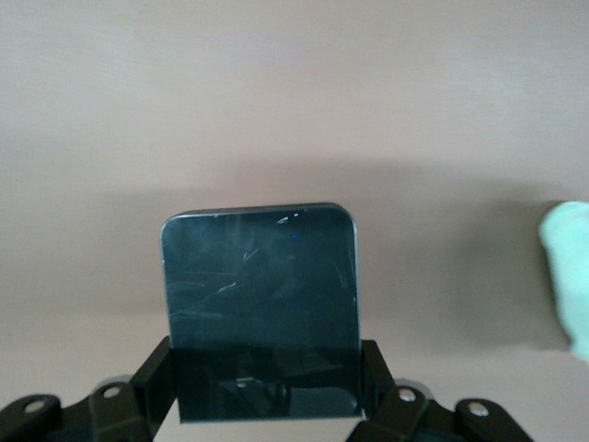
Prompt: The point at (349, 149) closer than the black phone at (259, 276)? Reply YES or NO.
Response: NO.

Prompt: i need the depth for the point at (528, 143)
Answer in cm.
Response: 24.4 cm.

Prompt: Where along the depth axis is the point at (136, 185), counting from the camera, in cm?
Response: 22.8 cm.

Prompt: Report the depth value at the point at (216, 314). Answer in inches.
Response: 5.4 in.

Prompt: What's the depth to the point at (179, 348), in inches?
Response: 5.5 in.

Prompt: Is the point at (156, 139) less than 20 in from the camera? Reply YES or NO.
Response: YES.

